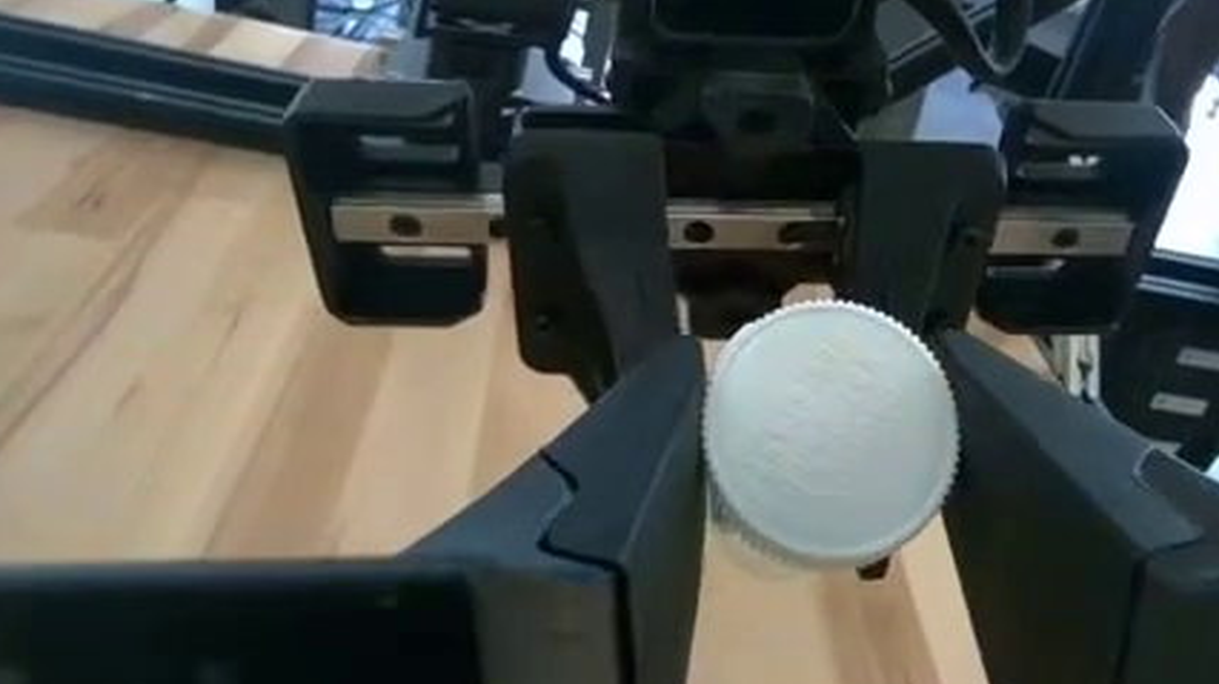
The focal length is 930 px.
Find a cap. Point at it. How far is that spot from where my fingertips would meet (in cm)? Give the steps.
Where the fingertips would meet: pixel (814, 380), depth ≈ 11.0 cm
Cap: pixel (828, 396), depth ≈ 9.3 cm
Ahead = object depth − fingertip depth = 9.3 − 11.0 = -1.7 cm
Right of the fingertips ≈ 0.0 cm
Down from the fingertips ≈ -0.1 cm
Distance = √(ahead² + right² + down²) = √((-1.7)² + 0.0² + (-0.1)²) = 1.7 cm
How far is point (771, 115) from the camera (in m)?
0.189
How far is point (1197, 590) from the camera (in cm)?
5.3
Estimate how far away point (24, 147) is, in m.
0.464
